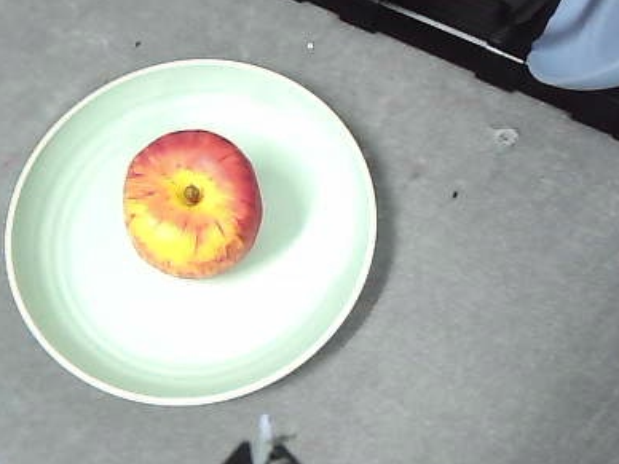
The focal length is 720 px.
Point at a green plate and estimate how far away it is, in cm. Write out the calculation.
Position in the image: (125, 327)
Edge pixels: (5, 232), (375, 232)
Size in pixels = 375 - 5 = 370 px
Physical size ≈ 20.1 cm
Depth = focal length * physical size / size in pixels = 720 * 20.1 / 370 = 39.1 cm
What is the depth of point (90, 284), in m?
0.401
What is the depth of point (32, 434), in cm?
38.5
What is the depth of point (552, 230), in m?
0.387
